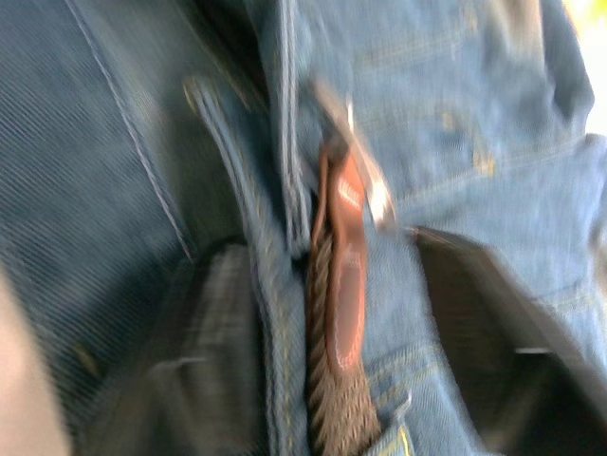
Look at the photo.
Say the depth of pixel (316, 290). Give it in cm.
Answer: Approx. 9.0 cm.
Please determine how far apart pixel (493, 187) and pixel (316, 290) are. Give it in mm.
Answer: Approx. 134 mm.
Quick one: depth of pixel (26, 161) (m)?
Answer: Approx. 0.086 m.
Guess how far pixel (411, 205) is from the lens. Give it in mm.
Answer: Approx. 150 mm.
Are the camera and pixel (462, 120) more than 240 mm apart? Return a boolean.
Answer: False
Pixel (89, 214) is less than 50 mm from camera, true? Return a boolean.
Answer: False
